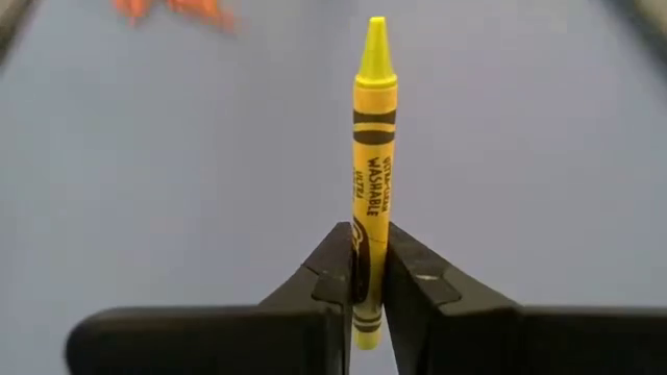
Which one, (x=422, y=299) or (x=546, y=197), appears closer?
(x=422, y=299)

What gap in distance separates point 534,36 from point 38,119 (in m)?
0.536

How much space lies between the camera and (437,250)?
0.265 meters

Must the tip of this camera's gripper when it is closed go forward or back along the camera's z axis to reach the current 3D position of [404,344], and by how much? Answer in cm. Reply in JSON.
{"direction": "back", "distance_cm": 2.8}

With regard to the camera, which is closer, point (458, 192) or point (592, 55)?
point (458, 192)

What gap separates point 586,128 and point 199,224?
14.81 inches

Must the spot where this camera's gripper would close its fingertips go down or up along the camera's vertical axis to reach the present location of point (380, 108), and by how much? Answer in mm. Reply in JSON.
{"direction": "up", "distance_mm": 36}

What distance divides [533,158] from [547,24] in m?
0.220

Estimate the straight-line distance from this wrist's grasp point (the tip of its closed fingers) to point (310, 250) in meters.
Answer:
0.156

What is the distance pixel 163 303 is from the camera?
9.23 inches

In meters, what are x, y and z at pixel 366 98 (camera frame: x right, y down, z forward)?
(0.008, -0.020, 0.076)

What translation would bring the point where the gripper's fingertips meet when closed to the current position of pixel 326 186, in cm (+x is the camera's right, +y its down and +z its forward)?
(-1.4, -1.8, 17.9)

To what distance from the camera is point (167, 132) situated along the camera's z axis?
1.008ft

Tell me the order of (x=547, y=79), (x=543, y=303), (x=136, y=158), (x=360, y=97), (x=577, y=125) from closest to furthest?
(x=360, y=97) → (x=543, y=303) → (x=136, y=158) → (x=577, y=125) → (x=547, y=79)

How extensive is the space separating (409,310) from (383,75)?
0.053m

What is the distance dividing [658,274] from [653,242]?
0.094 ft

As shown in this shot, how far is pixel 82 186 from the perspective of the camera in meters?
0.275

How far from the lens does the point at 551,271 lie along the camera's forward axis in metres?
0.261

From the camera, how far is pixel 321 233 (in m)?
0.266

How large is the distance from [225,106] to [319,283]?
0.293 m

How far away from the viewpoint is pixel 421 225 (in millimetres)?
275

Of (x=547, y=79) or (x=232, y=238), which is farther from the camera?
(x=547, y=79)

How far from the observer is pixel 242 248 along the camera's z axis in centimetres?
25.7

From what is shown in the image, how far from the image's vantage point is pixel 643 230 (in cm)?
28.2

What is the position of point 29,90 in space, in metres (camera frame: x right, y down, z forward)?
(-0.291, -0.092, 0.324)

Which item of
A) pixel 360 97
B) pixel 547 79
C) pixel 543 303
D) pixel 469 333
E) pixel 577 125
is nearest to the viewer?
pixel 469 333

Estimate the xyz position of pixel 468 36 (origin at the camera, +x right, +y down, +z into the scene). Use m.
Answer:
(0.162, -0.176, 0.397)
